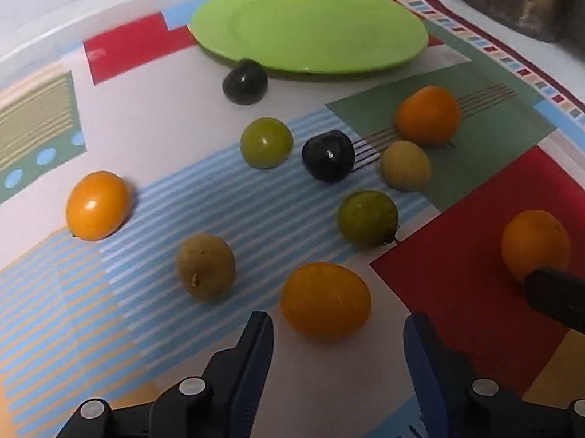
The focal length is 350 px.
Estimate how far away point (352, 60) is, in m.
0.248
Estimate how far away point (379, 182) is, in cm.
19.6
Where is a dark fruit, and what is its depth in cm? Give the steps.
Location: (328, 156)
Endpoints: (304, 166), (354, 149)
Size in the image = √((354 − 304)² + (166 − 149)²) = 53 px
Physical size ≈ 2.7 cm
Depth = focal length × physical size / size in the image = 350 × 2.7 / 53 = 17.8 cm
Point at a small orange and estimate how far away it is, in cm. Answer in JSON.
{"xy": [426, 120], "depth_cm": 19.3}
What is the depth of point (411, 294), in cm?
16.0
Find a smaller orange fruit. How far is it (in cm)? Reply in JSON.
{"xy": [99, 203], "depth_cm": 13.7}
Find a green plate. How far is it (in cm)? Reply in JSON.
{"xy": [289, 25], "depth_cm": 28.5}
